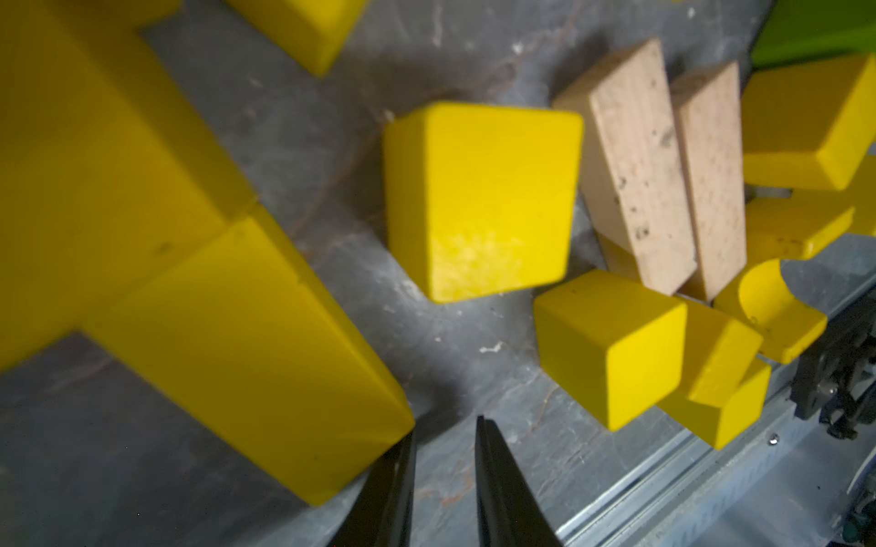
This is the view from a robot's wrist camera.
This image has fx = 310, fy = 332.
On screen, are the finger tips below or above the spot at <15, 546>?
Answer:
above
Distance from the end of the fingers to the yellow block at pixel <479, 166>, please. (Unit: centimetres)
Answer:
8.1
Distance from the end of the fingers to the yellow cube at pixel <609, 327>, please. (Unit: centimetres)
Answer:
5.9
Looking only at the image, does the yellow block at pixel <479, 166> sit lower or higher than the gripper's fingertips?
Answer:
higher
